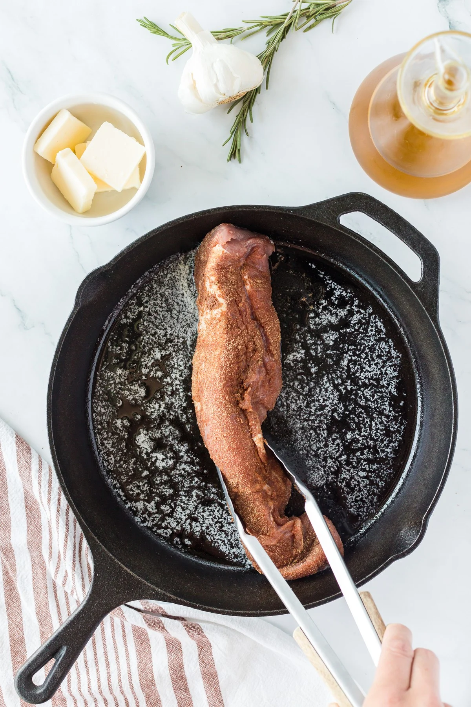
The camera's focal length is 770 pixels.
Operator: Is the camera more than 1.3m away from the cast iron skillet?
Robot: No.
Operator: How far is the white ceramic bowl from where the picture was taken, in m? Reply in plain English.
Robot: About 0.537m from the camera.
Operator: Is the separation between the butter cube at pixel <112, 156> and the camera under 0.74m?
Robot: Yes.
